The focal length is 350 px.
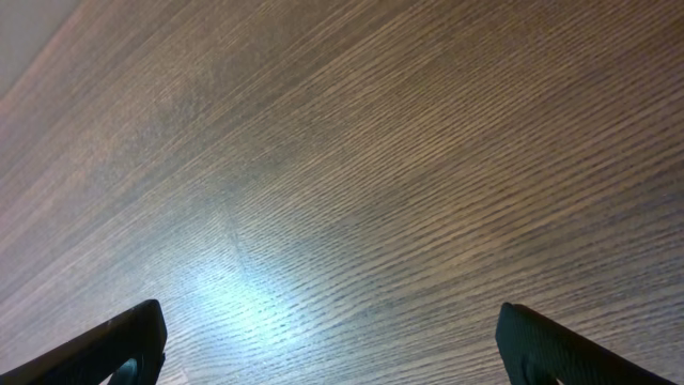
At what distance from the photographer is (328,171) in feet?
0.668

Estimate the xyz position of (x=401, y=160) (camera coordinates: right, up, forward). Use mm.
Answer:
(33, 16, 185)

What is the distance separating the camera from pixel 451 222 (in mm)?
170

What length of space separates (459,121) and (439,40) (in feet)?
0.152

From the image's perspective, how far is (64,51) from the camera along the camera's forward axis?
1.151 feet

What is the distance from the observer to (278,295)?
20.9cm

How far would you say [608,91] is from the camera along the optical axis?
14.8 centimetres

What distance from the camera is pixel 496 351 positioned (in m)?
0.156

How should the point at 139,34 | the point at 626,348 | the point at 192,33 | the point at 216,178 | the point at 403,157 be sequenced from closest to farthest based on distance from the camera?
the point at 626,348
the point at 403,157
the point at 216,178
the point at 192,33
the point at 139,34

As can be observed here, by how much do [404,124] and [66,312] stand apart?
0.331 metres

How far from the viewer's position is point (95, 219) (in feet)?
0.979

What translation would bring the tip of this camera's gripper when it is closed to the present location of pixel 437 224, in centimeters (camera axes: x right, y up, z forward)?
(5.0, 1.9, 7.9)

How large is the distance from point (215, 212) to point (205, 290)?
53 millimetres

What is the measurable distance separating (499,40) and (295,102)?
0.119m

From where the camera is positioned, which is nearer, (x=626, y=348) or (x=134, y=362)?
(x=134, y=362)

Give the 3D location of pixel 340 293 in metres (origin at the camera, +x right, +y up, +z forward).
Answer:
(0.001, -0.057, 0.192)

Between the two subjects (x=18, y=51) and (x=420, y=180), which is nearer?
(x=420, y=180)

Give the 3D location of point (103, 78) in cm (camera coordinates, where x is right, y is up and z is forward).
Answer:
(-21.6, 10.4, 31.5)

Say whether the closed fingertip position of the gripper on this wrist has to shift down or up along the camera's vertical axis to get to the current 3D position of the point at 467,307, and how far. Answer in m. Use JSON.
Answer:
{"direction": "down", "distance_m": 0.020}

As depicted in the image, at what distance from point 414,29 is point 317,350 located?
186 millimetres

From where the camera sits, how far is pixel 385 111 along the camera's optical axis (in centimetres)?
19.2

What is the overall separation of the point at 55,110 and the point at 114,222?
6.31 inches

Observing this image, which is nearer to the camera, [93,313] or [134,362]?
[134,362]

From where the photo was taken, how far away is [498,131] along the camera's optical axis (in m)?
0.166

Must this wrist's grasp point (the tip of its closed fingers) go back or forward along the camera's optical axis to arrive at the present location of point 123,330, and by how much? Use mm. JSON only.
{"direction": "back", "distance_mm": 19}

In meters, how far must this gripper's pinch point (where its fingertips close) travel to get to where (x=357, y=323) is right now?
0.098

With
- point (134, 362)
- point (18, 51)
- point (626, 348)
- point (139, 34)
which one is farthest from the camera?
point (18, 51)
